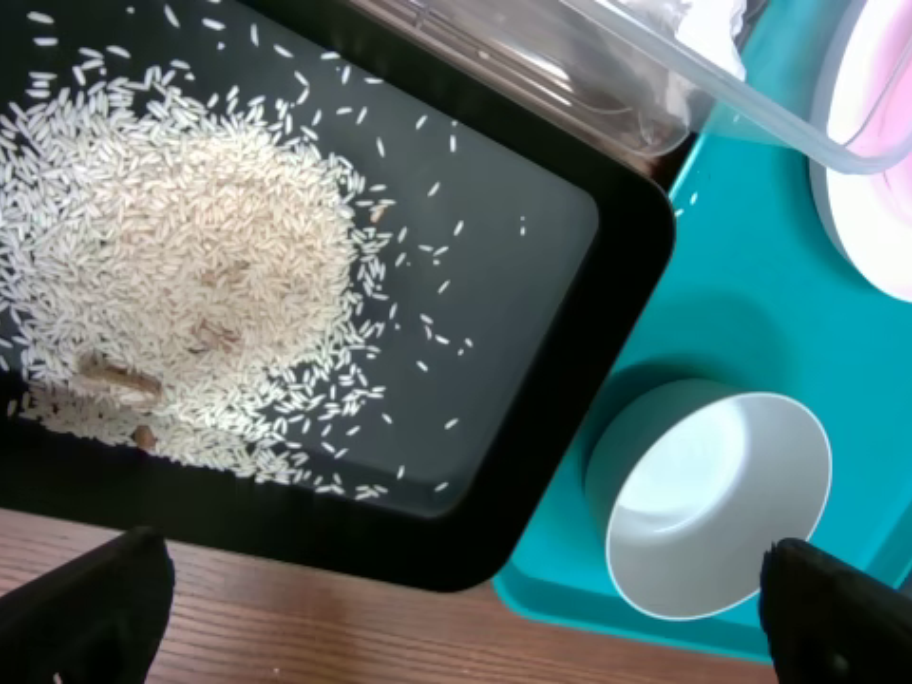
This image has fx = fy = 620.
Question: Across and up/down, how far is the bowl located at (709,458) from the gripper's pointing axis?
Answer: right 0.127 m, down 0.126 m

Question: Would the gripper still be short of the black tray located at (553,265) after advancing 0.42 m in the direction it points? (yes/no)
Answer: no

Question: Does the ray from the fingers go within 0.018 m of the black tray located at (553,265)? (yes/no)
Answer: no

